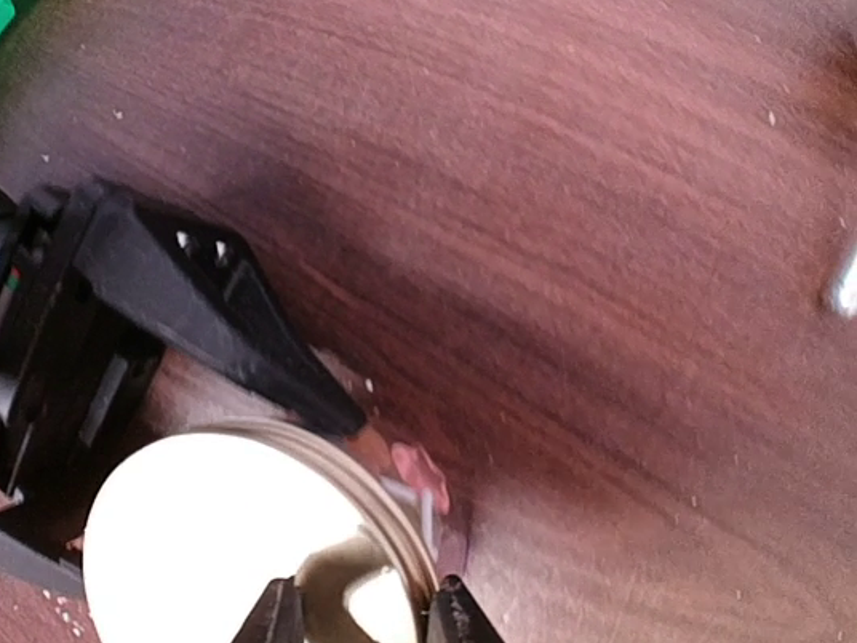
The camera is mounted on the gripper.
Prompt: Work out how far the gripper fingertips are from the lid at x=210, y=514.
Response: about 3.5 cm

